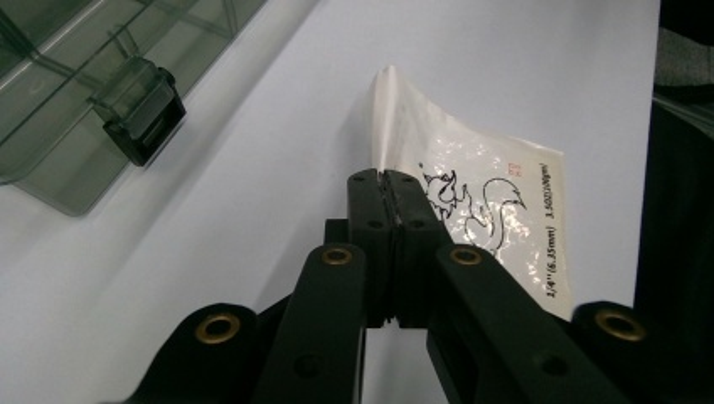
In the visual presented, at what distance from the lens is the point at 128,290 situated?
11.6 centimetres

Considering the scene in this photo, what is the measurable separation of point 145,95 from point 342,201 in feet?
0.239

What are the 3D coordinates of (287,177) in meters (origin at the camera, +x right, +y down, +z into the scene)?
(-0.026, -0.009, 0.138)

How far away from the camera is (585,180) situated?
0.153m

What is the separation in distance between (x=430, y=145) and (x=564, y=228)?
6.2 centimetres

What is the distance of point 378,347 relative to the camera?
0.117m

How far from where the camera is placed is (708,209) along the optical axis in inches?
9.12

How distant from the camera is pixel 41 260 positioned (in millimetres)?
117

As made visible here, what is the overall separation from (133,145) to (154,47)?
3.2 centimetres

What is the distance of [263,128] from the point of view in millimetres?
146

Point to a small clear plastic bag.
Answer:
[480, 206]

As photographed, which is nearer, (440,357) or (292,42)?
(440,357)

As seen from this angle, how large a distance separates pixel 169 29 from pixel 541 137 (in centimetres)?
15.1

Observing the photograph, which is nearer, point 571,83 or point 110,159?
point 110,159

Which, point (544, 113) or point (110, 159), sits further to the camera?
point (544, 113)

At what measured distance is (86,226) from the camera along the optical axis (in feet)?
0.402

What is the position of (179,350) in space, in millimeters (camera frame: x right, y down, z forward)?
(-27, 23, 55)

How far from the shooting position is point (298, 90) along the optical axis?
15.5 cm
